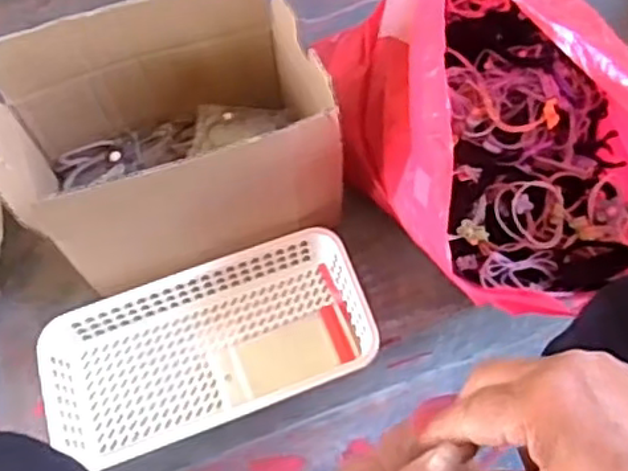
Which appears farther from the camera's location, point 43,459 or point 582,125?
point 582,125

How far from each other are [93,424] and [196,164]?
10.47 inches

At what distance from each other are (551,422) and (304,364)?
392mm

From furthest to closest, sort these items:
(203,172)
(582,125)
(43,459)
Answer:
1. (582,125)
2. (203,172)
3. (43,459)

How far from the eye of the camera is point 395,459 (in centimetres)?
36.1

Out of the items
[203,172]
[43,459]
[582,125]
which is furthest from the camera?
[582,125]

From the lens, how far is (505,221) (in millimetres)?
613

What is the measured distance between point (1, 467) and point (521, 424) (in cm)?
26.2

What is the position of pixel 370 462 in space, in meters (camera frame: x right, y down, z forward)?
(0.026, 0.100, 0.355)

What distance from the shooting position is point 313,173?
0.60m

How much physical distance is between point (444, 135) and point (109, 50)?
0.29 meters

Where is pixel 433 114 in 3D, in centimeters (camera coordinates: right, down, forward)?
(8.0, -8.2, 49.3)

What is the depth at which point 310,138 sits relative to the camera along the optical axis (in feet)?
1.74

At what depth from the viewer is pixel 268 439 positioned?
0.82 m

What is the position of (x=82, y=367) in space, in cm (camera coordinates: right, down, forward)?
(-19.6, 10.8, 66.2)

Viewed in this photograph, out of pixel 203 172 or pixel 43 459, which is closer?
pixel 43 459

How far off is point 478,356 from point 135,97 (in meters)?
0.45

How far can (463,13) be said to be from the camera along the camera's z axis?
66.7 cm

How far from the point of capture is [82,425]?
2.143 feet

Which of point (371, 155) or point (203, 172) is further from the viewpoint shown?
point (371, 155)

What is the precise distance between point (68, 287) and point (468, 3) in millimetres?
457

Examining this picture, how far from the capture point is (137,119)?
27.93 inches

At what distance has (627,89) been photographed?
51.0cm
